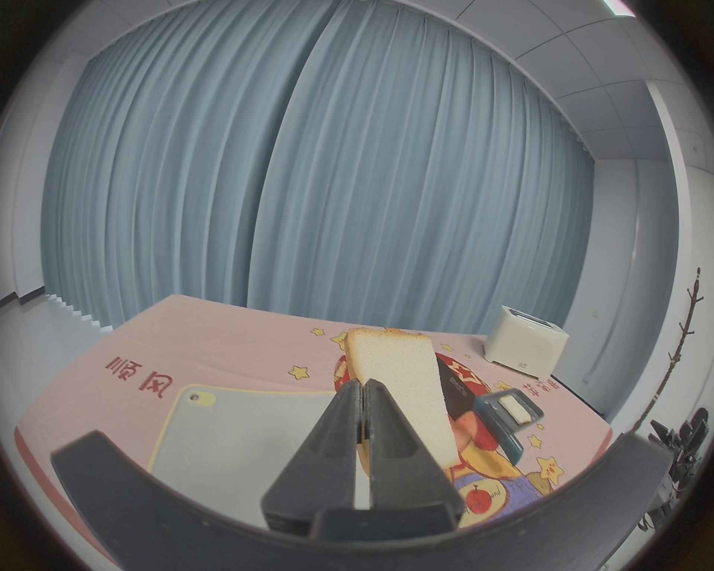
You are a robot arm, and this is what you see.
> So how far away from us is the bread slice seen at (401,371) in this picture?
Around 94 mm.
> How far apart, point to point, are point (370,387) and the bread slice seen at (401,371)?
Around 24 mm.
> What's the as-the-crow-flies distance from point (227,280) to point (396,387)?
Around 1097 mm.
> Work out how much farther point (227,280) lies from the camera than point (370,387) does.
Around 845 mm.
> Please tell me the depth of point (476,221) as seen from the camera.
Around 1096 mm.
